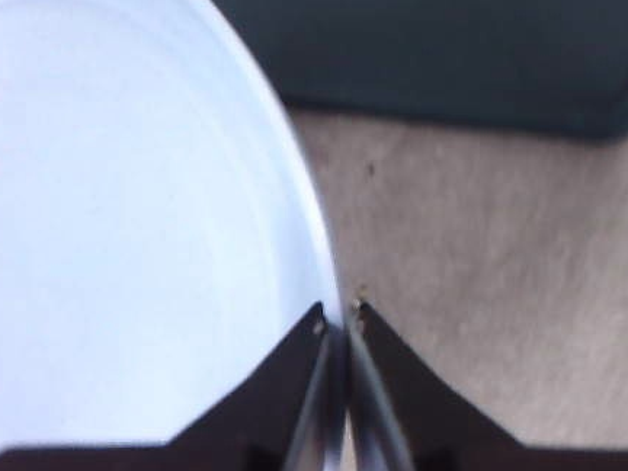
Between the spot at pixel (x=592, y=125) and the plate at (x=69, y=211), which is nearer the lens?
The plate at (x=69, y=211)
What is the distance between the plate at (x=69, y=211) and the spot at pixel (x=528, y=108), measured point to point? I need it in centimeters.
20 cm
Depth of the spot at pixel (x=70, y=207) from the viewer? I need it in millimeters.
178 mm
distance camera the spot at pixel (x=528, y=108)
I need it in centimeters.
28 cm
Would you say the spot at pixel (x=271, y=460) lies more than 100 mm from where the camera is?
Nope
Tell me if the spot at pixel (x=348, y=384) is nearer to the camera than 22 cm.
Yep
